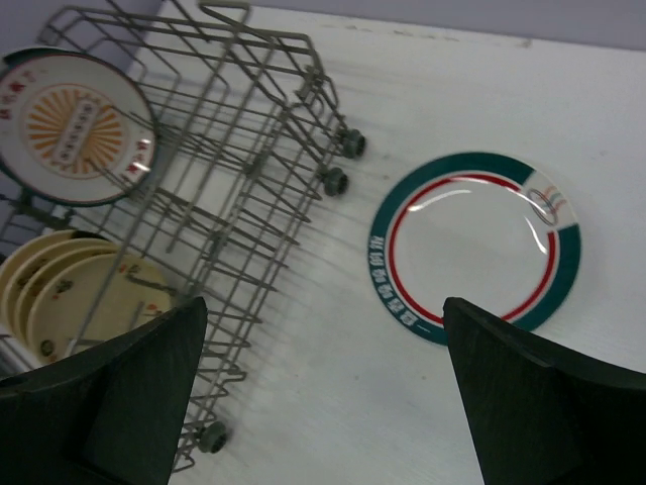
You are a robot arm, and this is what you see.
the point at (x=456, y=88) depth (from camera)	0.463 m
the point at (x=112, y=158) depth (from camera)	0.564 m
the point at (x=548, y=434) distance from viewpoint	0.079 m
